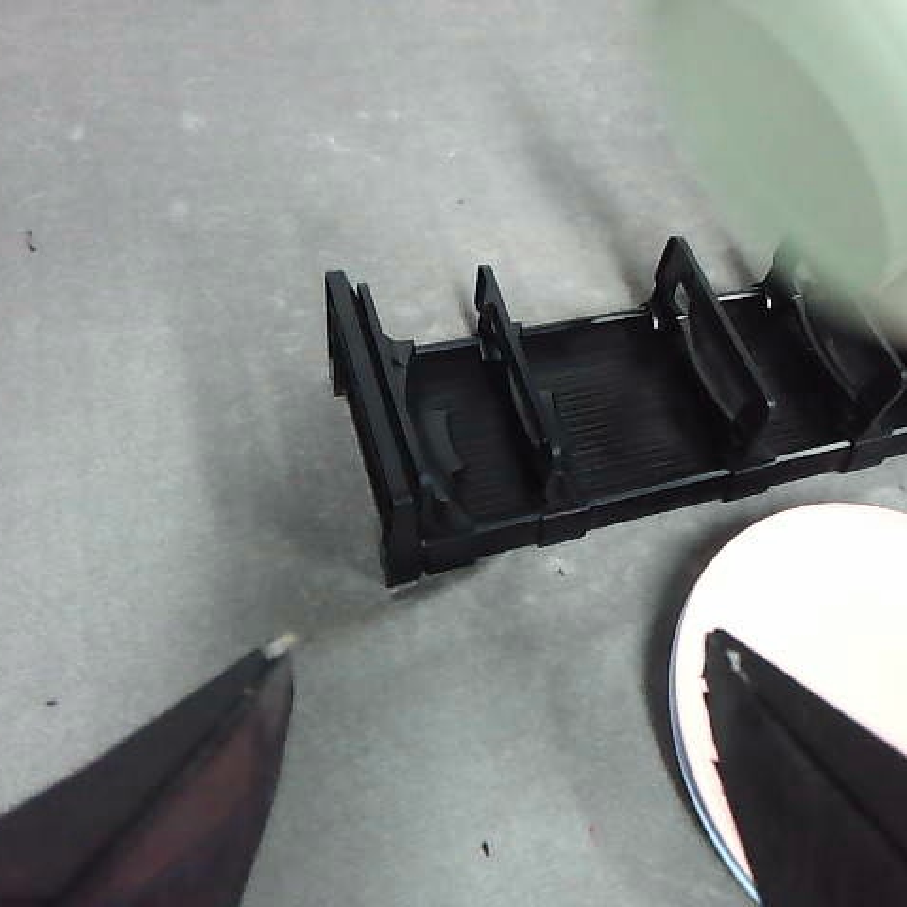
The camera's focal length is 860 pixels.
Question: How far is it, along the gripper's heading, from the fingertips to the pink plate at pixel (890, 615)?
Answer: 0.254 m

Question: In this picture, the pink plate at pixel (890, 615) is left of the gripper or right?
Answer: right

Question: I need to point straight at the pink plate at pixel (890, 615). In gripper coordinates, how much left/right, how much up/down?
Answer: 0.185 m right; 0.145 m down

